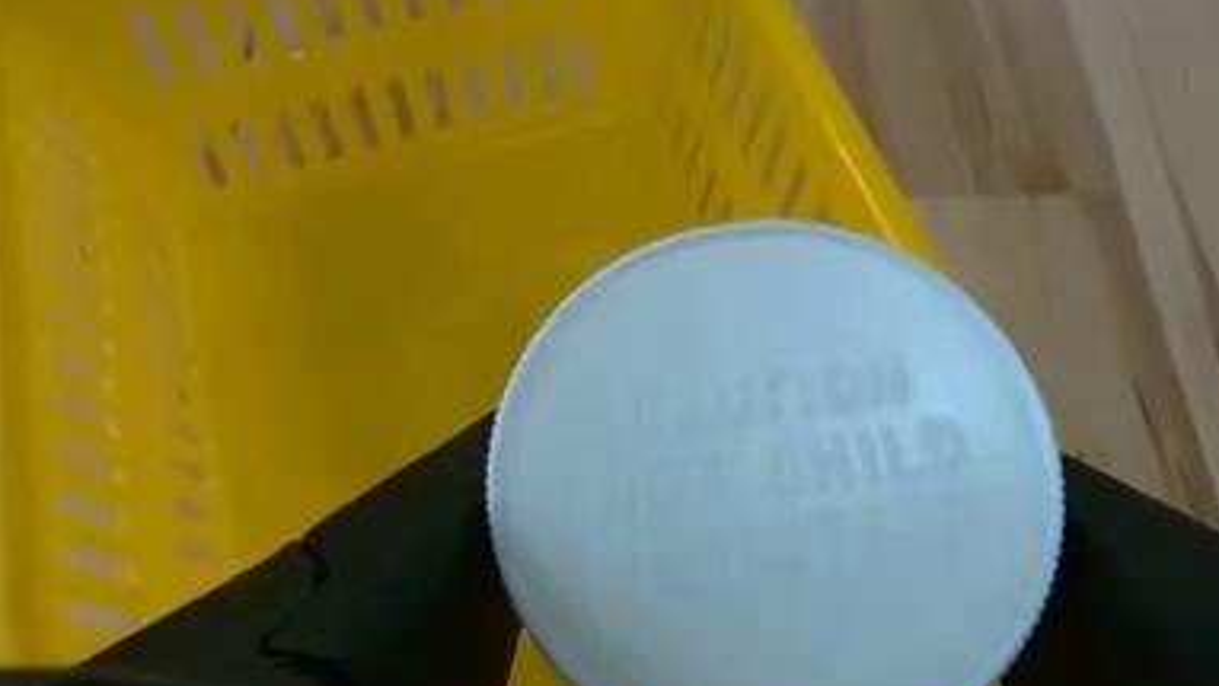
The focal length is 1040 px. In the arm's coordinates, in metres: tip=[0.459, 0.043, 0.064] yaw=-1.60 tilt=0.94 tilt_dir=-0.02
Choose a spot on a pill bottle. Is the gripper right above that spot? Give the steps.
Pill bottle: at (777, 537)
Going straight down, the gripper lands at: (760, 473)
Gap right in the picture ≈ -0.001 m
Gap up in the picture ≈ -0.018 m
Picture right, in the arm's axes = (cos(yaw), sin(yaw)) = (cos(-1.60), sin(-1.60)) = (-0.029, -1.000)
Picture up, in the arm's axes = (-sin(yaw), cos(yaw)) = (1.000, -0.029)
Move = gap right × picture right + gap up × picture up = -0.001 × (-0.029, -1.000) + (-0.018) × (1.000, -0.029) = (-0.018, 0.002) m
Goal = tip + move = (0.459, 0.043) + (-0.018, 0.002) = (0.441, 0.045) m
Length of the move = √((-0.018)² + 0.002²) = 0.018 m
Lined up (within 0.02 m)? 0.018 < 0.02, so yes
